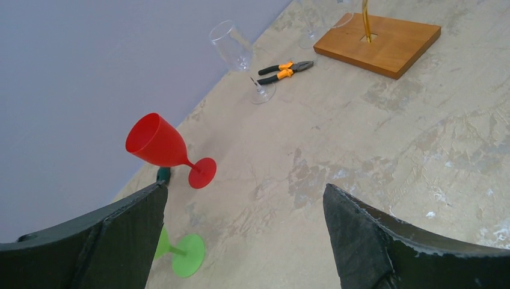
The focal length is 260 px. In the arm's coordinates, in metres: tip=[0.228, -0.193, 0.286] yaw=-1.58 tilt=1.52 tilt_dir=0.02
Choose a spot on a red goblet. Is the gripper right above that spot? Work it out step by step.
Red goblet: pixel (154, 141)
Spot straight below the gripper: (347, 277)
Gap right in the picture ≈ -0.237 m
Gap up in the picture ≈ 0.199 m
Picture right, in the arm's axes = (cos(yaw), sin(yaw)) = (cos(-1.58), sin(-1.58)) = (-0.009, -1.000)
Picture up, in the arm's axes = (-sin(yaw), cos(yaw)) = (1.000, -0.009)
Move = gap right × picture right + gap up × picture up = -0.237 × (-0.009, -1.000) + 0.199 × (1.000, -0.009) = (0.201, 0.235) m
New position = tip + move = (0.228, -0.193) + (0.201, 0.235) = (0.429, 0.042) m
Distance to move = √(0.201² + 0.235²) = 0.309 m
Lined up (within 0.02 m)? 0.309 ≥ 0.02, so no
